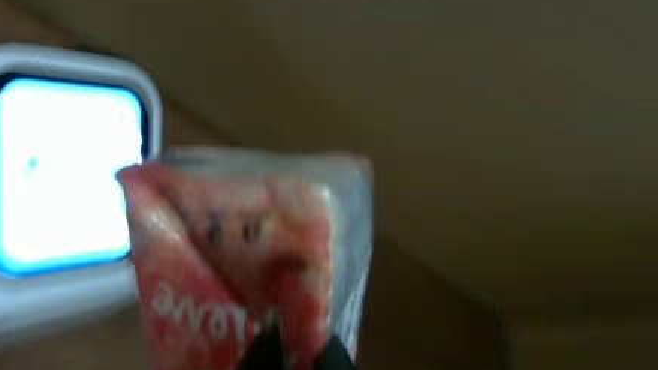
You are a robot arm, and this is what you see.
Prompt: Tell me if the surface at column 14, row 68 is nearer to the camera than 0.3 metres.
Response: yes

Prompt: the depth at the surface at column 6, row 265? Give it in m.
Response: 0.183

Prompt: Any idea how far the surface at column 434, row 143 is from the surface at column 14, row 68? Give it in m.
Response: 0.268

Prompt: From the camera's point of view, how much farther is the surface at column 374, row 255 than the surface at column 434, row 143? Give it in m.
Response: 0.157

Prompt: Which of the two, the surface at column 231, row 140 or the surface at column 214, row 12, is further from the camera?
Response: surface at column 231, row 140

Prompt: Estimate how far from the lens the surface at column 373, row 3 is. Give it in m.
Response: 0.249

